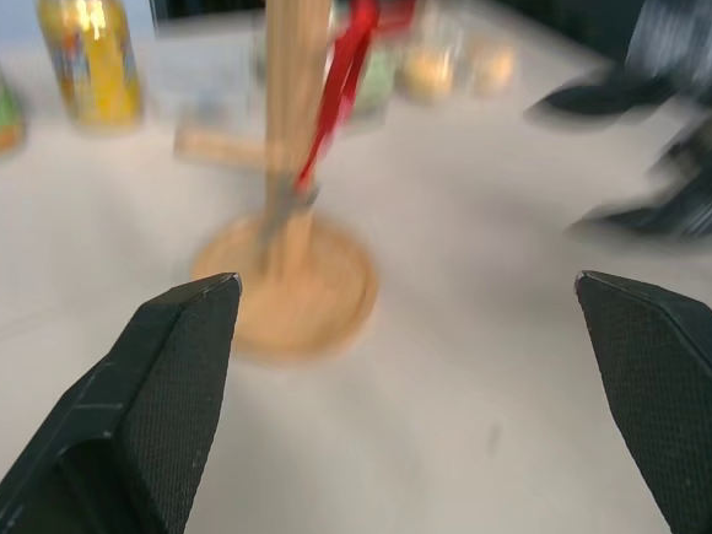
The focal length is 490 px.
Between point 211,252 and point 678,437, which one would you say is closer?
point 678,437

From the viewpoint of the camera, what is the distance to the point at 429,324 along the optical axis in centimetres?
31.0

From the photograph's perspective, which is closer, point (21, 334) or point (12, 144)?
point (21, 334)

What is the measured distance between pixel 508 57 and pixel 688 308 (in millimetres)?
582

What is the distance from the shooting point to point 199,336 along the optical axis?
79mm

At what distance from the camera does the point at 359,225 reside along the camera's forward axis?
36.5 centimetres

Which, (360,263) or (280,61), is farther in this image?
(360,263)

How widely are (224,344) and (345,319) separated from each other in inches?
8.12

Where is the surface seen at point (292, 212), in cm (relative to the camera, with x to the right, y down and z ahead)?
(-3.7, -3.2, 28.8)

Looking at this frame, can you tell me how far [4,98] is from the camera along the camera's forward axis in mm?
388

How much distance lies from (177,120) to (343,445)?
341 millimetres

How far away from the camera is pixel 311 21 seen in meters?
0.203

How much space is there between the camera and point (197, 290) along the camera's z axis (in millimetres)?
85

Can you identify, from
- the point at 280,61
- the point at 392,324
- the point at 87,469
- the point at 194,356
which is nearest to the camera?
the point at 87,469

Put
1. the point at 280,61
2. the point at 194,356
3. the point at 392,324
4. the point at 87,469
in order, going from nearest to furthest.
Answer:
the point at 87,469 → the point at 194,356 → the point at 280,61 → the point at 392,324

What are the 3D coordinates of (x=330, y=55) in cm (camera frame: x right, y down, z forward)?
(-1.1, -9.5, 21.6)

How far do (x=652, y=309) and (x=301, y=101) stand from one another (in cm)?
18.8

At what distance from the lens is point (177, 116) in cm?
45.4

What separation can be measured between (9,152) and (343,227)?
0.963 feet

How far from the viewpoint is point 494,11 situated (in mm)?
780

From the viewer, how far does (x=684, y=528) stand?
6.6 cm

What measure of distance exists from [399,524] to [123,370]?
0.657 ft

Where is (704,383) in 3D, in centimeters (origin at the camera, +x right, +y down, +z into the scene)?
(4.7, 1.6, 6.4)
